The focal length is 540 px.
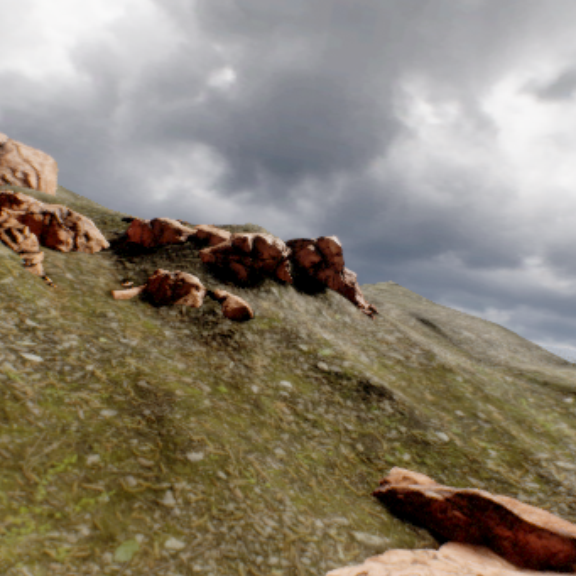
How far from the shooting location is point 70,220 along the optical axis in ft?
210

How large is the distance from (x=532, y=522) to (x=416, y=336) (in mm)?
37223

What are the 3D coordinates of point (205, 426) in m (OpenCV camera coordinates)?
(-5.79, 9.77, 39.20)

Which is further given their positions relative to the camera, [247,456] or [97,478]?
[247,456]

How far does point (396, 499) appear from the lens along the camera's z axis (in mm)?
38430

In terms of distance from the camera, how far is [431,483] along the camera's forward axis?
132 feet

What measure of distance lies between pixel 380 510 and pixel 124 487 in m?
17.2

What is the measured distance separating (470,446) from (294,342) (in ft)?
63.3

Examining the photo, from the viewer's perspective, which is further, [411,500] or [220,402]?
[220,402]

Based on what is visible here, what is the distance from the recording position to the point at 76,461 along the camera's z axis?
108ft

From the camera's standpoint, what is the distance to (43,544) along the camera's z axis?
2693 cm

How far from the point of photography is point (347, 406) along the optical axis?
1915 inches

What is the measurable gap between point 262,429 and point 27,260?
2916cm

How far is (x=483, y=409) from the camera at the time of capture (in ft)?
184

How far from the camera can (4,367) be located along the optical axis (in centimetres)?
3864

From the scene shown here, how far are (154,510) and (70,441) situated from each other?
24.6 feet

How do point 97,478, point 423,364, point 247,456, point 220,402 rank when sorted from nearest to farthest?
point 97,478
point 247,456
point 220,402
point 423,364

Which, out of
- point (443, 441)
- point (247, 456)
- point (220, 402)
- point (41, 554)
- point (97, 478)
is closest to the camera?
point (41, 554)

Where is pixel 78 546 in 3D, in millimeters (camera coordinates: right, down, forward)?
(-10195, 12610, 27575)

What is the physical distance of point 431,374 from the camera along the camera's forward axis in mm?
61030

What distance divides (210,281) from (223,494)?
1275 inches

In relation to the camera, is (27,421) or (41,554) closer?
(41,554)

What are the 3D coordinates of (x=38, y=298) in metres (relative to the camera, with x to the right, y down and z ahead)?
(-22.10, 0.82, 48.94)
